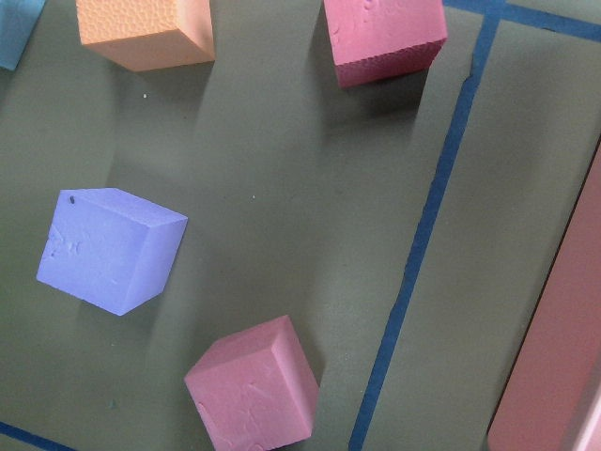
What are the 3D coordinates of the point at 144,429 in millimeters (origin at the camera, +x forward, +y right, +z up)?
(334, -121, -158)

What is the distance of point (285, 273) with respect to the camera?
1.007 ft

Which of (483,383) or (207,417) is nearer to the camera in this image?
(207,417)

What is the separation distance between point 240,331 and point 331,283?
0.07m

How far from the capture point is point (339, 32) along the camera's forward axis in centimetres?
23.2

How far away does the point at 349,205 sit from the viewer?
0.30 metres

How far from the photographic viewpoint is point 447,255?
11.44 inches

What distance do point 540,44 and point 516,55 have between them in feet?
0.05

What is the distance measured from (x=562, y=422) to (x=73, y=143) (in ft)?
1.15

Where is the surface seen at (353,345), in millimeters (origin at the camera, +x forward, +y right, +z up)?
(305, 36, -85)

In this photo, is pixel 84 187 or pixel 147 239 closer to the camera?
pixel 147 239

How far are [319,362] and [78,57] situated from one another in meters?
0.28

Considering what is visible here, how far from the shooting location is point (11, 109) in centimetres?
32.3

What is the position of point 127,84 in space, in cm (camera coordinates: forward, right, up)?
(30.9, -12.4, 10.0)

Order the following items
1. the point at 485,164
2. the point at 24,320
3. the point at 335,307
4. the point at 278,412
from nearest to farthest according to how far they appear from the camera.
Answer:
the point at 278,412 < the point at 485,164 < the point at 335,307 < the point at 24,320

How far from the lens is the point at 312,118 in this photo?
29.4cm

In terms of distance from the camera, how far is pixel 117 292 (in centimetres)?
26.2

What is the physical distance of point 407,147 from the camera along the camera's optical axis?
28.8 cm

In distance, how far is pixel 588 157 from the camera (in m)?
0.27

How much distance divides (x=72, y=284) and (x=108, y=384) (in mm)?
112

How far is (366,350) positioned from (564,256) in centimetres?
14.1

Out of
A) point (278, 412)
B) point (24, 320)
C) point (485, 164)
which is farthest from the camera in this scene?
point (24, 320)

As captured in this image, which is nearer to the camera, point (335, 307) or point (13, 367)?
point (335, 307)
